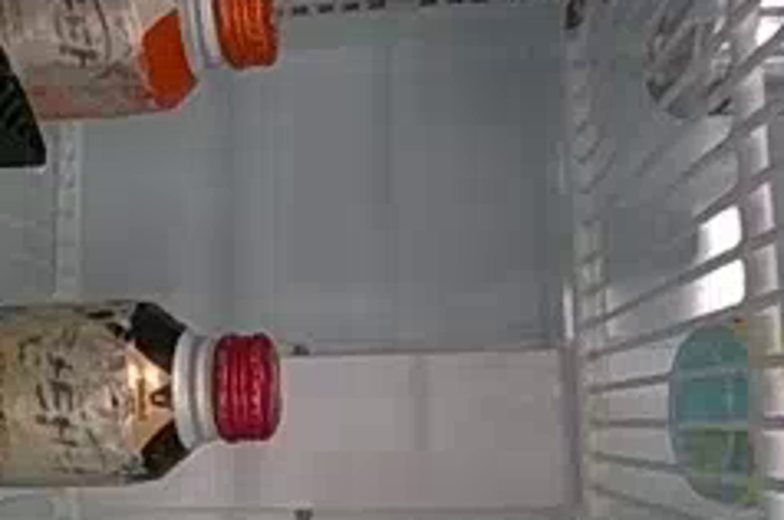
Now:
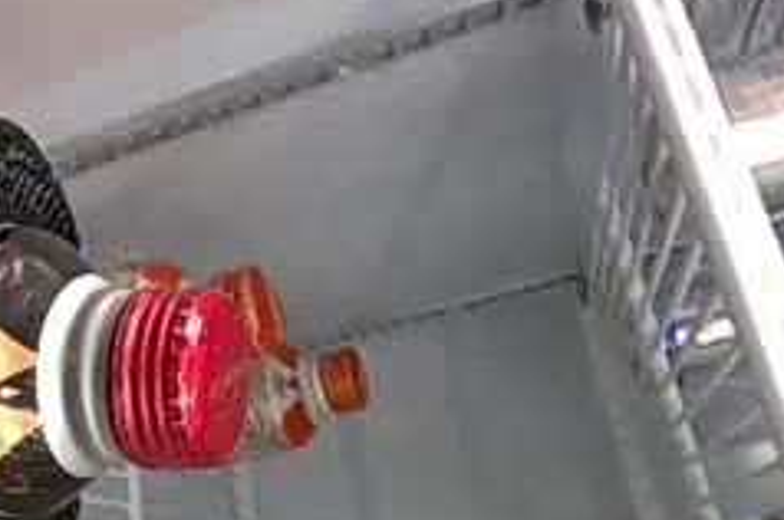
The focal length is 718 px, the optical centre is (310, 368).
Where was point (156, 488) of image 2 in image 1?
out of view
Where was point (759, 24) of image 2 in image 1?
out of view
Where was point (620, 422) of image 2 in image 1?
[582, 191]
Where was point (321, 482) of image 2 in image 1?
[180, 213]
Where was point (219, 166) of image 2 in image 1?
out of view
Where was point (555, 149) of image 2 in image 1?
out of view
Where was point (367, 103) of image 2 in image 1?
out of view
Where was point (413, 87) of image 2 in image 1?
out of view
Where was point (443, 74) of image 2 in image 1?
out of view
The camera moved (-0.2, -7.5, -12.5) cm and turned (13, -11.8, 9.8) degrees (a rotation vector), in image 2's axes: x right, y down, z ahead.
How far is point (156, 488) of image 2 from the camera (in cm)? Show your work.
Match in image 1: out of view, so can't triangulate
Depth ≈ 45.1 cm
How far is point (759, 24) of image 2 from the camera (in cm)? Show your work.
Match in image 1: out of view, so can't triangulate
Depth ≈ 29.6 cm
